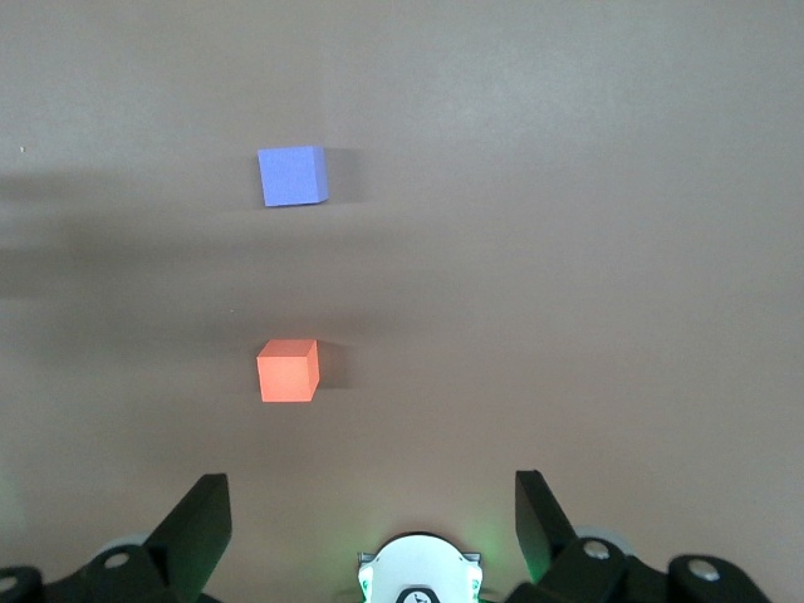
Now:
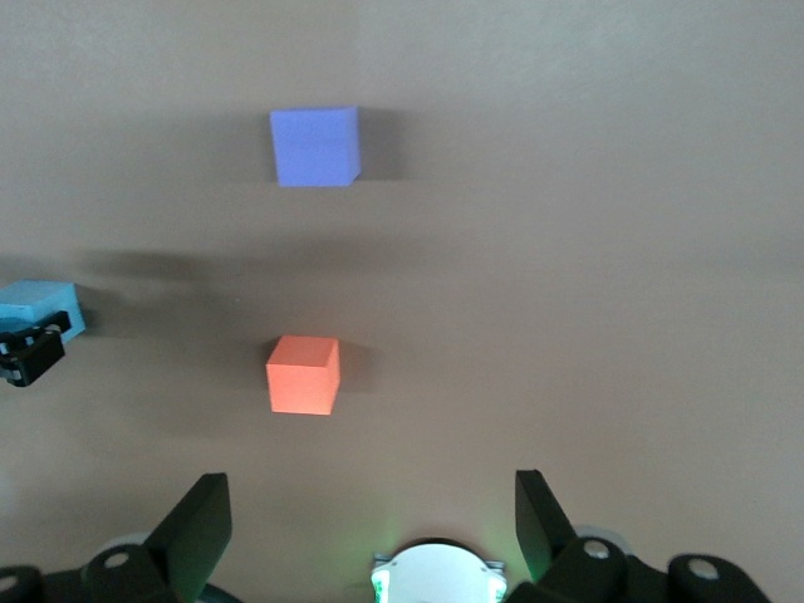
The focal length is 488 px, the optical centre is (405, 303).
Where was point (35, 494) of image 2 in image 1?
[41, 516]
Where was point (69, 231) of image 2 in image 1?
[93, 260]
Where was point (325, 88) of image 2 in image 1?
[300, 135]
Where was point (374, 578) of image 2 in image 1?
[361, 578]
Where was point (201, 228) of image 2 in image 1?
[203, 250]
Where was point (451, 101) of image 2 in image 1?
[395, 139]
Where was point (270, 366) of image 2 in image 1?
[260, 358]
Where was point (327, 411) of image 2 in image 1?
[309, 398]
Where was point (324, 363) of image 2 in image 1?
[306, 354]
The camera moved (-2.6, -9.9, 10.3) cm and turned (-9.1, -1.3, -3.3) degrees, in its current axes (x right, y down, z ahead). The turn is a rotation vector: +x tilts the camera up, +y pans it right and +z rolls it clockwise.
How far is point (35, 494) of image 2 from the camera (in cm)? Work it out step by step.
In image 1: (41, 516)
Lens distortion: small
Corrected for the turn = (41, 516) rotated by (9.1, 1.3, 3.3) degrees = (67, 407)
Shift in y = 407 - 494 = -87 px
Pixels from centre = 407 - 303 = 104 px
Depth = (focal length · move down - pixels from centre · move ahead) / shift = (488 · (-9.9) - 104 · 10.3) / (-87) = (-4831.2 - 1071.2) / (-87) = -5902.4 / (-87) = 67.8 cm
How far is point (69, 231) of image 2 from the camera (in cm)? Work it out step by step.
In image 1: (93, 260)
Lens distortion: small
Corrected for the turn = (93, 260) rotated by (9.1, 1.3, 3.3) degrees = (105, 163)
Shift in y = 163 - 231 = -68 px
Pixels from centre = 163 - 303 = -140 px
Depth = (focal length · move down - pixels from centre · move ahead) / shift = (488 · (-9.9) - (-140) · 10.3) / (-68) = (-4831.2 - (-1442)) / (-68) = -3389.2 / (-68) = 49.8 cm
